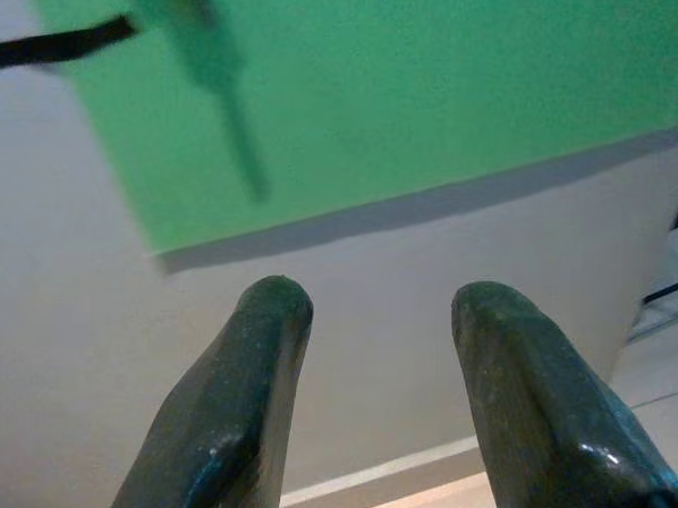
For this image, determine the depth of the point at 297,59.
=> 34.2 centimetres.
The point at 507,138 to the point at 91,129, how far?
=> 35.0 centimetres.
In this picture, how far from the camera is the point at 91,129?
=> 34.0 centimetres.
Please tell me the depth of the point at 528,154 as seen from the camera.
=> 44.0 centimetres.
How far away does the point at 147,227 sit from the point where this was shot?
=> 39.1 centimetres.
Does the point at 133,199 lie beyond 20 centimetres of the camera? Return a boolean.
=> True
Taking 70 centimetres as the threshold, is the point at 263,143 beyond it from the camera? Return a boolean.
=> False
